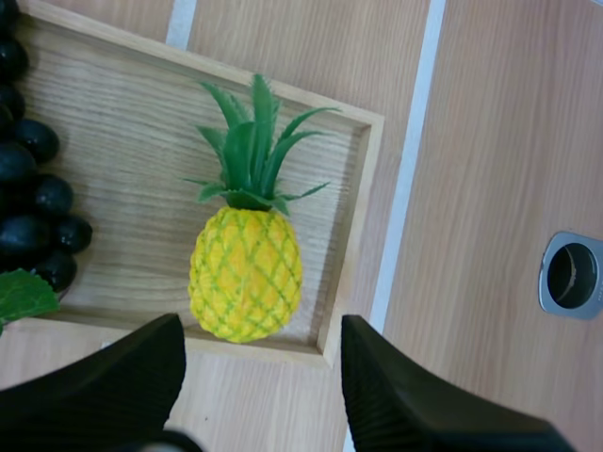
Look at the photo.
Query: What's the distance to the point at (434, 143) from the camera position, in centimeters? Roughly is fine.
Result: Around 26 centimeters.
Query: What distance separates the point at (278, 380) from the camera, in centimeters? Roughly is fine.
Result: Its depth is about 24 centimeters.
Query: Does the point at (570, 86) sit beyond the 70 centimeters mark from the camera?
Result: no
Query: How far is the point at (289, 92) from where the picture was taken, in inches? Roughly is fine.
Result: It's about 8 inches away.
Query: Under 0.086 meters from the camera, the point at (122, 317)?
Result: no
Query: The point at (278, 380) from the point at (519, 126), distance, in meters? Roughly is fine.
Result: Roughly 0.26 meters.
